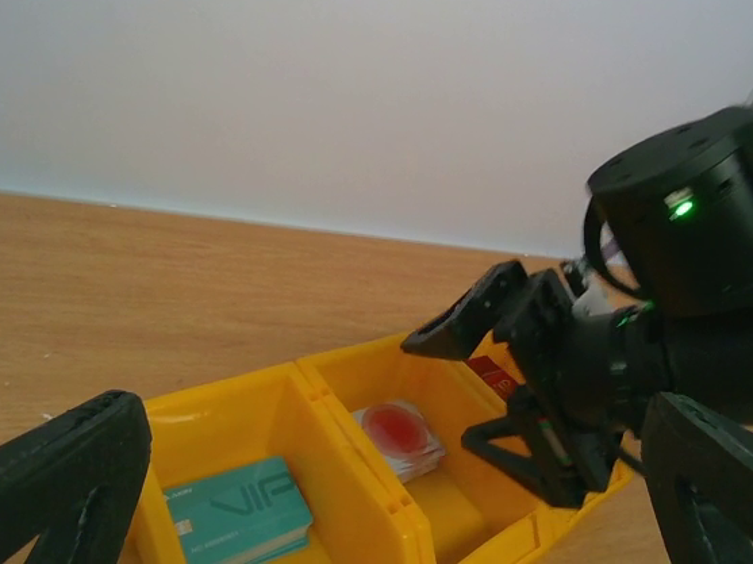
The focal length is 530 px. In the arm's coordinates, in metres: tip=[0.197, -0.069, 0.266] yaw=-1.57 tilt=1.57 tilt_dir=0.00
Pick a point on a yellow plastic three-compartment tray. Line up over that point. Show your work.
Yellow plastic three-compartment tray: pixel (464, 513)
Spot straight below the gripper: below the picture
Gap right in the picture ≈ 0.135 m
Gap up in the picture ≈ 0.191 m
Picture right, in the arm's axes = (cos(yaw), sin(yaw)) = (cos(-1.57), sin(-1.57)) = (0.001, -1.000)
Picture up, in the arm's axes = (-sin(yaw), cos(yaw)) = (1.000, 0.001)
Move = gap right * picture right + gap up * picture up = 0.135 * (0.001, -1.000) + 0.191 * (1.000, 0.001) = (0.191, -0.135) m
Goal = tip + move = (0.197, -0.069) + (0.191, -0.135) = (0.388, -0.204) m
Distance to move = sqrt(0.191^2 + (-0.135)^2) = 0.234 m
Lined up already (within 0.02 m)? 0.234 >= 0.02, so no
